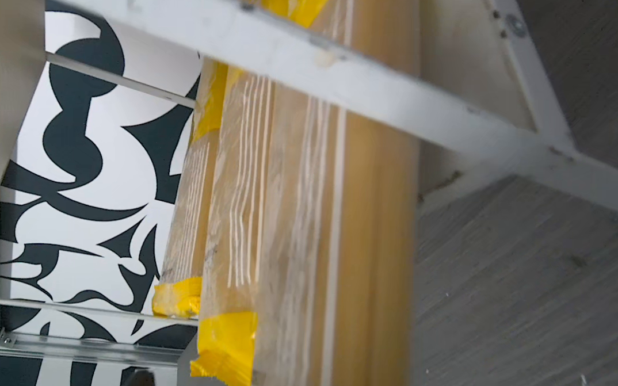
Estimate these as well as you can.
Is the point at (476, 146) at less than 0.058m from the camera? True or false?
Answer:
false
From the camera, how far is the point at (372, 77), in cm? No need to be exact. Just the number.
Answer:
7
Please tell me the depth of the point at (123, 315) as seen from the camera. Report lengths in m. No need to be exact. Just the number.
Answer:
0.77
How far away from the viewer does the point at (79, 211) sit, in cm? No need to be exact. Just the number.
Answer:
57
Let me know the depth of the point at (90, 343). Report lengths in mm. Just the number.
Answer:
837
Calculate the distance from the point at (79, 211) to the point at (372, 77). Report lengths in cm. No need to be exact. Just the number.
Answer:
62
